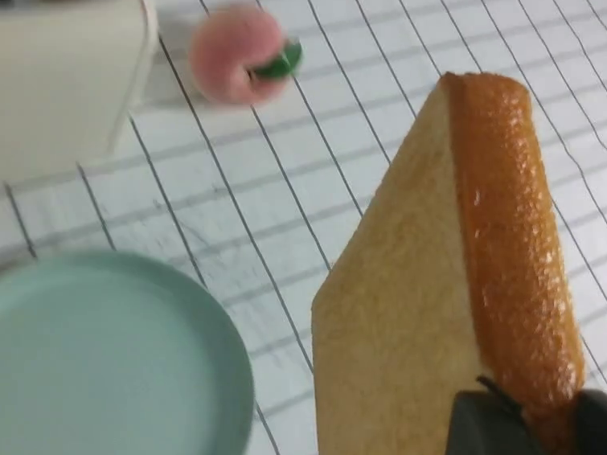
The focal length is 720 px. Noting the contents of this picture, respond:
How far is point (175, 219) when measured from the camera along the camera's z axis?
1.617ft

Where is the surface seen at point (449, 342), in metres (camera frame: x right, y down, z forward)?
(0.024, 0.019, 0.121)

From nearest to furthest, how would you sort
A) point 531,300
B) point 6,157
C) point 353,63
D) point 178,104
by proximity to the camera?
point 531,300 → point 6,157 → point 178,104 → point 353,63

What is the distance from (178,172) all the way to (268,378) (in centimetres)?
15.8

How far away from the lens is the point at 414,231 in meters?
0.14

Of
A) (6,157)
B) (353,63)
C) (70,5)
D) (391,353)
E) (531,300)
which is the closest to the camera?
(531,300)

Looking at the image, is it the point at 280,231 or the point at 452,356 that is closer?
the point at 452,356

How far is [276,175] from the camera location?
0.55 meters

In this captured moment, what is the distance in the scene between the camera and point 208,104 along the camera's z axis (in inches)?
21.49

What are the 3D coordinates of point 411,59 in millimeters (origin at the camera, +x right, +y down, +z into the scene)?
(96, -152, 674)

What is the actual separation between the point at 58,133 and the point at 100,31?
3.14 inches

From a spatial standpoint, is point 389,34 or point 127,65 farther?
point 389,34

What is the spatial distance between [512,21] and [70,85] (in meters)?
0.54

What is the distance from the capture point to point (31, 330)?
1.301ft

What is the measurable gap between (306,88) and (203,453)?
31.3 cm

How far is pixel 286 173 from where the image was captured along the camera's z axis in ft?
1.83

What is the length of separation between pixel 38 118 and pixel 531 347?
32.1 cm

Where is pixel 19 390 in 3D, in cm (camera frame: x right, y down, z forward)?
(-15.4, 8.8, 38.1)

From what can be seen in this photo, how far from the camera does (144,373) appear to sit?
1.378 ft

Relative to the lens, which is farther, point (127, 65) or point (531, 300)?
point (127, 65)

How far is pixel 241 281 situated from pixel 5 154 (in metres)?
0.18

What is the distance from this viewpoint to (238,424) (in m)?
0.44

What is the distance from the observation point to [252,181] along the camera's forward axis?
21.16 inches
